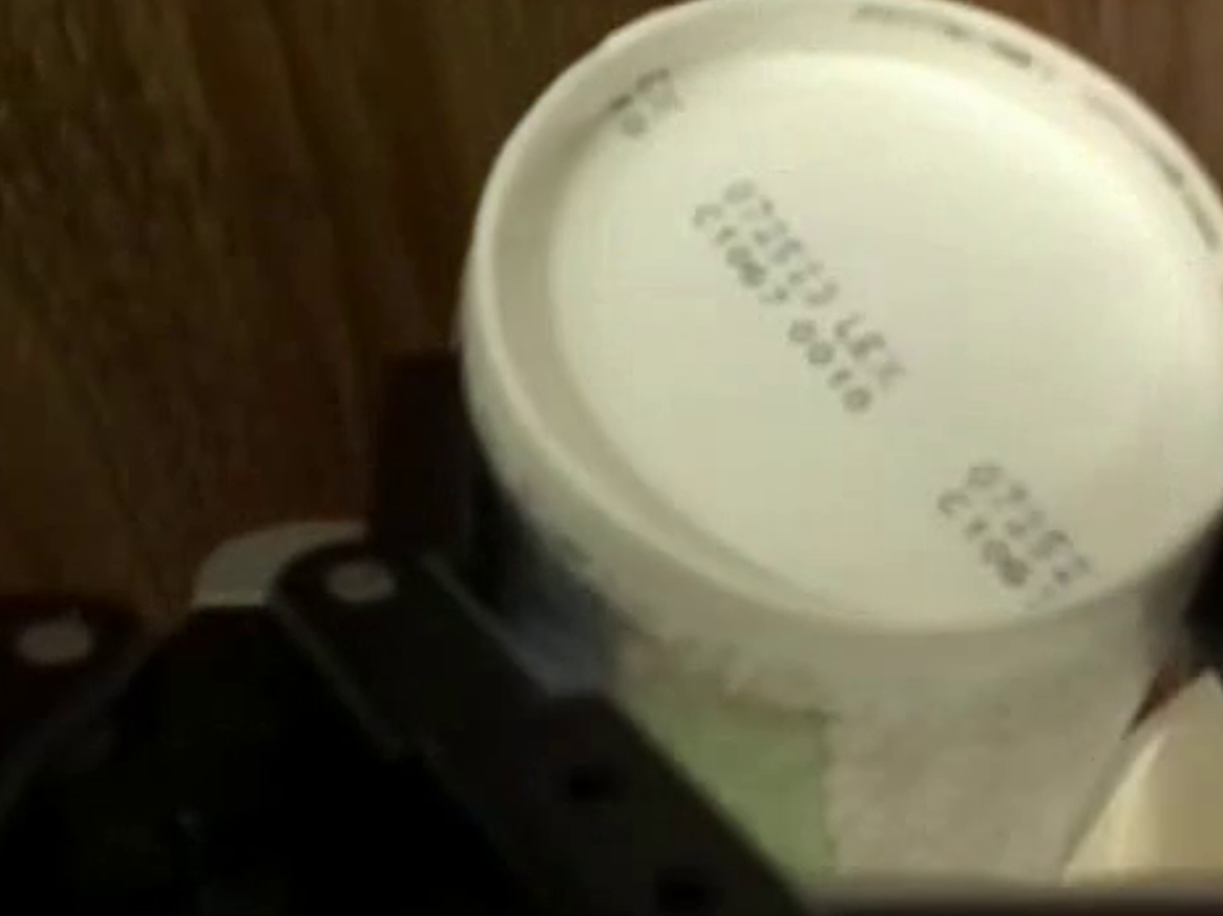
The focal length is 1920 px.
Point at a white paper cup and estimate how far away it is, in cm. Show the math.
Position in the image: (867, 316)
Endpoints: (476, 231), (1188, 587)
Span in pixels = √((1188 − 476)² + (587 − 231)²) = 796 px
Actual span ≈ 5.6 cm
Depth = focal length × actual span ÷ span in pixels = 1920 × 5.6 ÷ 796 = 13.5 cm
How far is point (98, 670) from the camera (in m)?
0.113
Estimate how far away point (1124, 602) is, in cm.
13.2
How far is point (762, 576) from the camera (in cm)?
12.8
